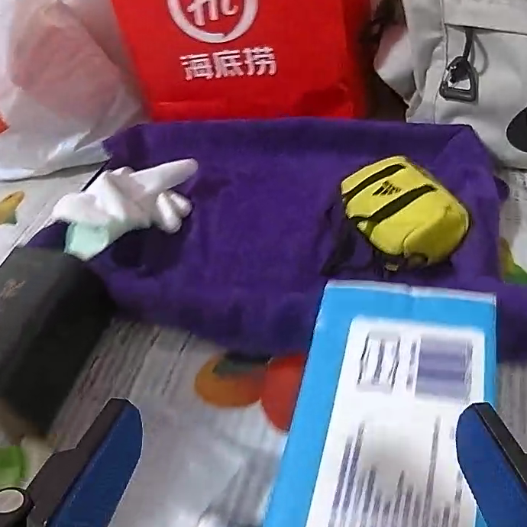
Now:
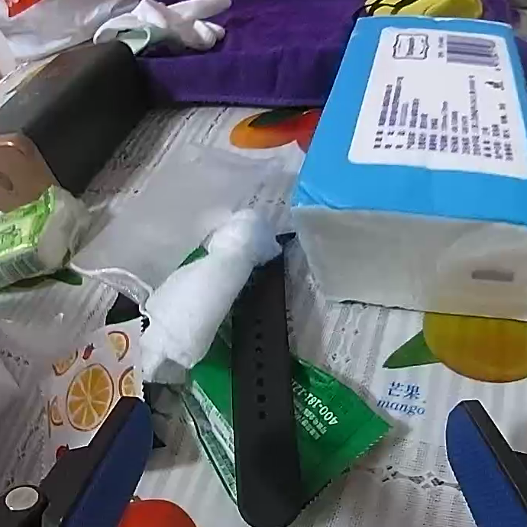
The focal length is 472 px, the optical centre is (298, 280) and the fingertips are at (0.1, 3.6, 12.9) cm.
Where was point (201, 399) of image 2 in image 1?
out of view
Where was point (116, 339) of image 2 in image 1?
out of view
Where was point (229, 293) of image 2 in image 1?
out of view
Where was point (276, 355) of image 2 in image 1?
out of view
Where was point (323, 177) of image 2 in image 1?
out of view
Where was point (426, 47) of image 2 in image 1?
[395, 365]
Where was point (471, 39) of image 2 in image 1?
[447, 343]
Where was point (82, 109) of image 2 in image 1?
[46, 339]
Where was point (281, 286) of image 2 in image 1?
out of view
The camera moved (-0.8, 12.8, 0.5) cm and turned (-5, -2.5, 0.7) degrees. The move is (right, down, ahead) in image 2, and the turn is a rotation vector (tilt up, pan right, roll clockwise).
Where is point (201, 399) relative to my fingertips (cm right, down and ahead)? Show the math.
Match in image 1: out of view, so can't triangulate
Estimated depth ≈ 16.4 cm
Right of the camera ≈ -3.5 cm
Down from the camera ≈ 4.3 cm
From the fingertips = (right, down, depth) - fingertips = (-3.5, 4.3, 16.4) - (0.1, 3.6, 12.9) = (-3.6, 0.7, 3.5) cm
Would the fingertips close on that exact spot? no
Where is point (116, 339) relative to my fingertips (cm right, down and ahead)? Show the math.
Match in image 1: out of view, so can't triangulate
Estimated depth ≈ 18.3 cm
Right of the camera ≈ -7.5 cm
Down from the camera ≈ 2.4 cm
From the fingertips = (right, down, depth) - fingertips = (-7.5, 2.4, 18.3) - (0.1, 3.6, 12.9) = (-7.6, -1.2, 5.4) cm
Would the fingertips close on that exact spot? no
